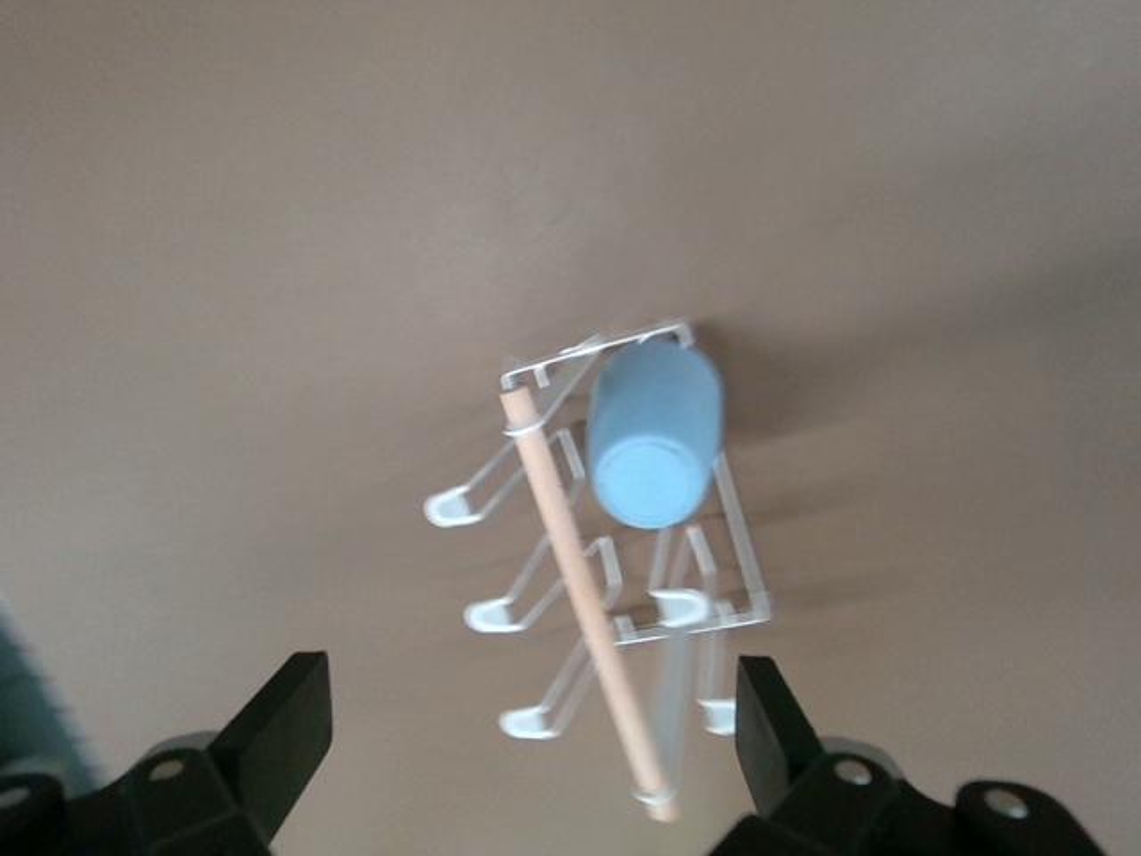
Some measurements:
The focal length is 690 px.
Q: Work out how far the cup is from the camera's viewpoint. (Unit: inches)
A: 12.7
Q: width of the cup? (Unit: inches)
A: 2.7
